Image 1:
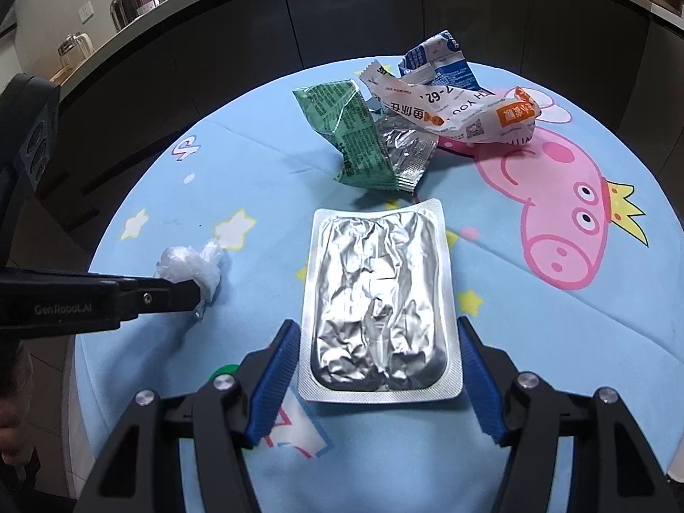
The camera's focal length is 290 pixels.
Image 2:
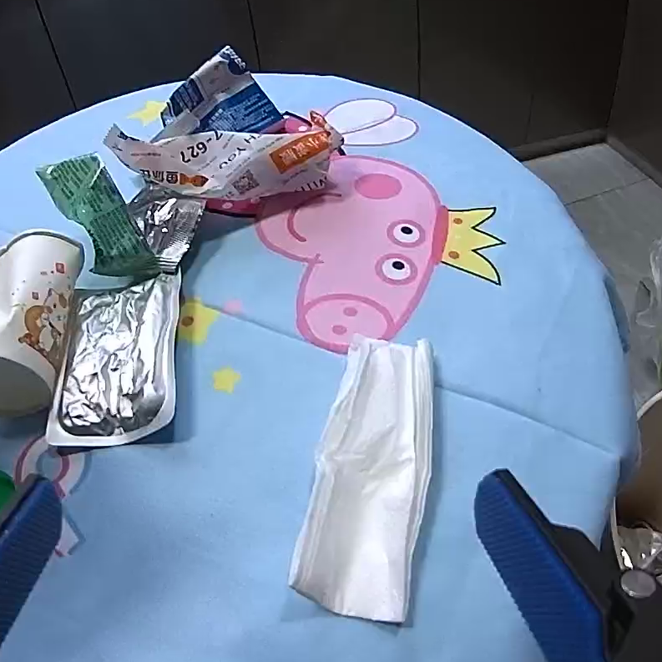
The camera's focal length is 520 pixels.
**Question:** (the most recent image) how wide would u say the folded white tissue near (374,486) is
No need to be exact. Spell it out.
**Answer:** forty-three millimetres

